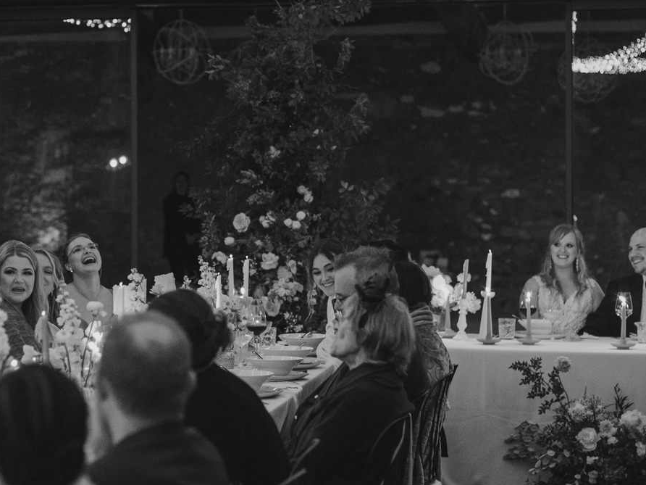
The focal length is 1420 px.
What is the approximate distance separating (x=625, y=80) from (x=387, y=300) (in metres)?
5.74

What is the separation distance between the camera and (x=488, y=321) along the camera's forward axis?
26.2 ft

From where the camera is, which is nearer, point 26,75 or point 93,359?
point 93,359

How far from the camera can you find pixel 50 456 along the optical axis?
2.26 metres

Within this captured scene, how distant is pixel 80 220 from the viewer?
10596 mm

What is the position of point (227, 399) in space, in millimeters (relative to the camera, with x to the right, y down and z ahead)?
(-267, 434, 3944)

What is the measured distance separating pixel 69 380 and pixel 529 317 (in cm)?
584

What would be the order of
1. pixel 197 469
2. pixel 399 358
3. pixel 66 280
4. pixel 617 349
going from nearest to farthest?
pixel 197 469 → pixel 399 358 → pixel 617 349 → pixel 66 280

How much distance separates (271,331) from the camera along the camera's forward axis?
739cm

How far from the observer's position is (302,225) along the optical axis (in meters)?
9.00

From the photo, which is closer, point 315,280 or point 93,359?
point 93,359

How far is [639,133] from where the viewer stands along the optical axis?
1021cm

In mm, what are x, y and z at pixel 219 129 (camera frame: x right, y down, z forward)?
(-710, -778, 9744)

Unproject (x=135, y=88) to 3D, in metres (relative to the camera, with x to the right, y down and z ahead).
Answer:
(-1.35, -1.11, 10.19)

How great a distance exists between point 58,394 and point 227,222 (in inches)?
284

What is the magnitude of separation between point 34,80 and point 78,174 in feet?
2.72

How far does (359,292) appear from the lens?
482cm

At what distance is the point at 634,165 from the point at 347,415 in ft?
20.2

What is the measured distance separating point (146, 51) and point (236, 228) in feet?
6.67

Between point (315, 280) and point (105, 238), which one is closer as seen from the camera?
point (315, 280)

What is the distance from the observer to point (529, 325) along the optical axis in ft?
26.1

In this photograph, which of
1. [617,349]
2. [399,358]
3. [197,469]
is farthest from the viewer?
[617,349]

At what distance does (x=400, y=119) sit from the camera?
1122cm
